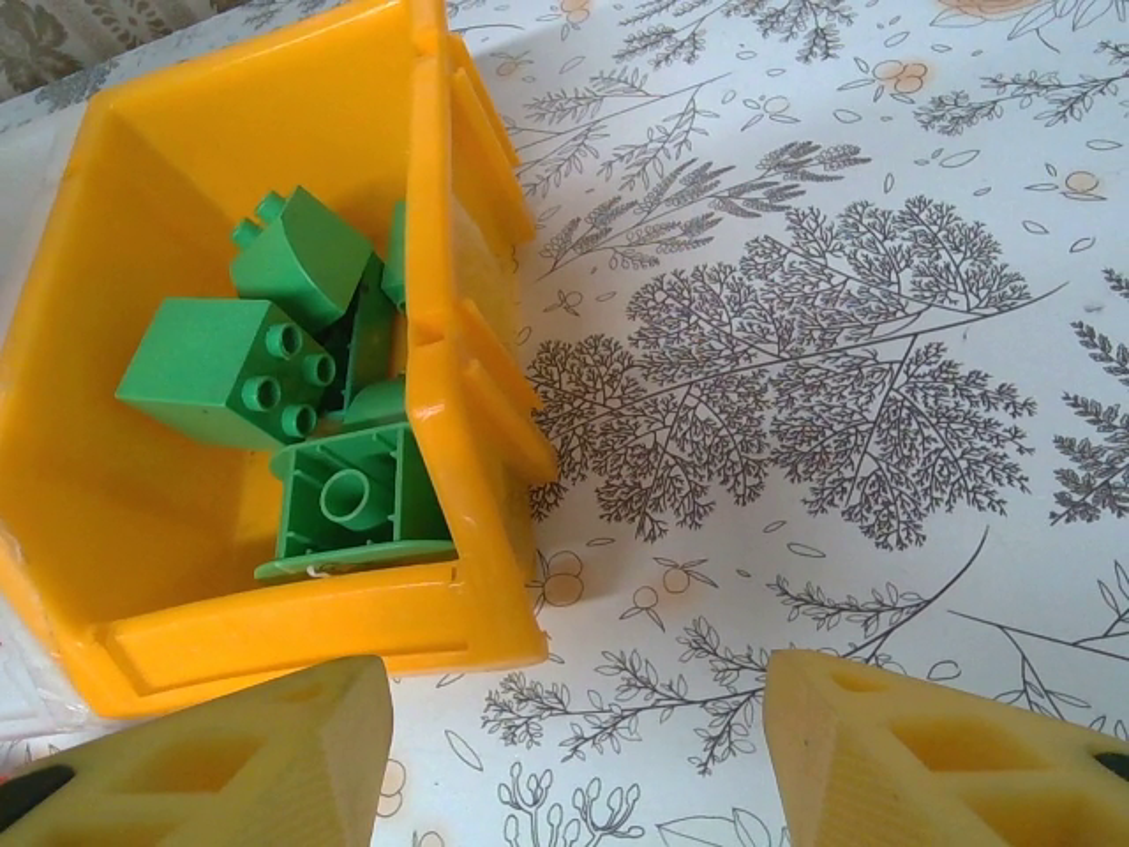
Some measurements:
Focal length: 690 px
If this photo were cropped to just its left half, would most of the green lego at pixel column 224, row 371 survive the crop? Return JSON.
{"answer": "yes"}
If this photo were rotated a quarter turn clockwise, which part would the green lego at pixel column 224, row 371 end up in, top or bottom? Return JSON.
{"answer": "top"}
